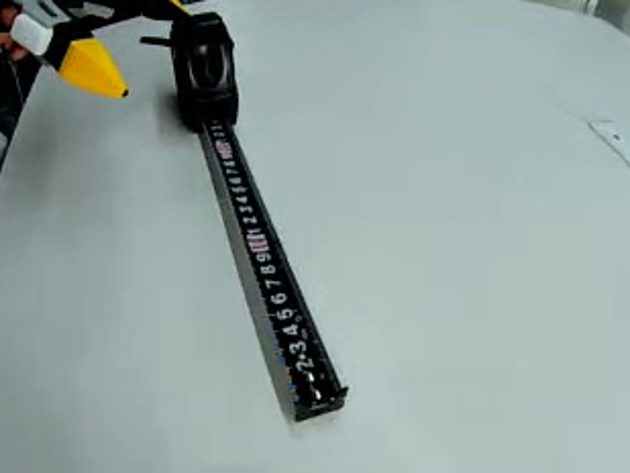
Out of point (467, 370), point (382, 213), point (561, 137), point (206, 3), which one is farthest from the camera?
point (206, 3)

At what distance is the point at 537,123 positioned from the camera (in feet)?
1.151

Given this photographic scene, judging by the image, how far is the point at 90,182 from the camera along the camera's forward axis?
29.0 centimetres

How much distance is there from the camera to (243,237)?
24.6cm

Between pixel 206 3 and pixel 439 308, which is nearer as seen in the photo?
pixel 439 308

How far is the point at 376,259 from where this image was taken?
0.244 metres

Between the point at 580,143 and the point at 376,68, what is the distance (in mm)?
206

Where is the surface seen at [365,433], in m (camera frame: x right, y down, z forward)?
(0.023, 0.088, 0.179)

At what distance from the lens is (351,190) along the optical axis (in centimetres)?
28.1

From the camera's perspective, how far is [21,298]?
0.224 m

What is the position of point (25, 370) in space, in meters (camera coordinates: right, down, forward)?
(-0.163, 0.069, 0.194)

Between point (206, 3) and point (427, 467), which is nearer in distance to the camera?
point (427, 467)

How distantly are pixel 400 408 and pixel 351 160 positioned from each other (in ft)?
0.581

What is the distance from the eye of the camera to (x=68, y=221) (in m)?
0.265

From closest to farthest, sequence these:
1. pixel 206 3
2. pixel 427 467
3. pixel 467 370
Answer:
1. pixel 427 467
2. pixel 467 370
3. pixel 206 3

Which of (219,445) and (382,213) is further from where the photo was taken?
(382,213)

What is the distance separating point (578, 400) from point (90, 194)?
336mm

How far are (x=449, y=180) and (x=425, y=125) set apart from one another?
67 mm

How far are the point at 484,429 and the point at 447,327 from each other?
5.8 centimetres

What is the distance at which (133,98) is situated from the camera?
367 mm

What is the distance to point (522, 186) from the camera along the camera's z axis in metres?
0.291

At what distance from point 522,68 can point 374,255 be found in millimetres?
346

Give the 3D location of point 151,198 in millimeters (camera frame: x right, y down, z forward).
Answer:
(-109, -27, 277)
